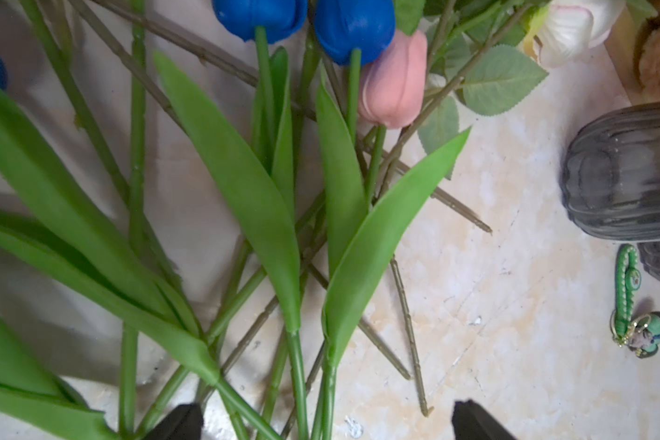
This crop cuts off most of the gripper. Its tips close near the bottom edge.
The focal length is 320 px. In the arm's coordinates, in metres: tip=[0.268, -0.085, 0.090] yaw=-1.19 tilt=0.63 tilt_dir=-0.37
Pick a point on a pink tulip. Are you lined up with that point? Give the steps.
Pink tulip: at (396, 80)
Spot straight below the gripper: (258, 338)
Gap right in the picture: about 0.052 m
Gap up in the picture: about 0.118 m
Picture right, in the arm's axes = (cos(yaw), sin(yaw)) = (cos(-1.19), sin(-1.19)) = (0.372, -0.928)
Picture up, in the arm's axes = (-sin(yaw), cos(yaw)) = (0.928, 0.372)
Move = gap right * picture right + gap up * picture up = 0.052 * (0.372, -0.928) + 0.118 * (0.928, 0.372) = (0.129, -0.004) m
Goal = tip + move = (0.268, -0.085) + (0.129, -0.004) = (0.397, -0.089) m
Length of the move = sqrt(0.129^2 + (-0.004)^2) = 0.129 m
Lined up (within 0.02 m)? 0.129 >= 0.02, so no
